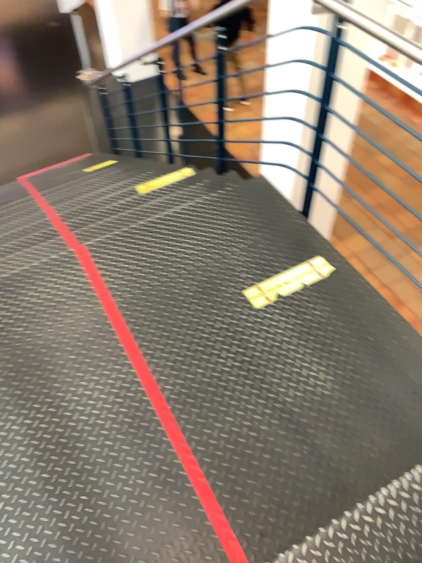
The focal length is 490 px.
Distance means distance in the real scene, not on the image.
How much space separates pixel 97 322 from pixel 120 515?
761 mm

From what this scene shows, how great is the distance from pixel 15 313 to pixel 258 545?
1323mm

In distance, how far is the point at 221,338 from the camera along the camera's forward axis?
76.6 inches

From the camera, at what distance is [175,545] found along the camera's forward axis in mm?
1486

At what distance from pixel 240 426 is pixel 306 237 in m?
0.94

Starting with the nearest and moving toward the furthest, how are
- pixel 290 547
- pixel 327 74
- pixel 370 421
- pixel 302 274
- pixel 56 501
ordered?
1. pixel 290 547
2. pixel 56 501
3. pixel 370 421
4. pixel 327 74
5. pixel 302 274

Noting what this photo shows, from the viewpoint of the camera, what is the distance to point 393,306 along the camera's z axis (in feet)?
6.55

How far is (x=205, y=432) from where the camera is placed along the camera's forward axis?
67.2 inches

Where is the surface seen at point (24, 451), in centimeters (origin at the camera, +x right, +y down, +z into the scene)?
(-64, 58, 168)

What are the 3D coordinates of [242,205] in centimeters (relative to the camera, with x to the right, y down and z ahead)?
(15, -38, 242)

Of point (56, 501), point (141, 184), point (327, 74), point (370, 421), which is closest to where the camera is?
point (56, 501)

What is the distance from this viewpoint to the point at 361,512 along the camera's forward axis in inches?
54.4

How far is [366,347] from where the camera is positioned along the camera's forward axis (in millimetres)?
1894

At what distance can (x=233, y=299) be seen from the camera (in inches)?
81.4

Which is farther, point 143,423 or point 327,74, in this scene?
point 327,74

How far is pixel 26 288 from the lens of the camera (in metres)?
2.20

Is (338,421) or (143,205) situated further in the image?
(143,205)

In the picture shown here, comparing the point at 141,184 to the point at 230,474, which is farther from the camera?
the point at 141,184

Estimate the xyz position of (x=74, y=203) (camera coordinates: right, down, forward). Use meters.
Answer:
(-0.90, -0.52, 3.24)

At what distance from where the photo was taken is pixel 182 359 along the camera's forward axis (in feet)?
6.19

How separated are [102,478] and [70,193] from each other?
8.19 ft

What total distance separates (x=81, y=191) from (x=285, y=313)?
7.29ft

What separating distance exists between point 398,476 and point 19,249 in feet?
7.50
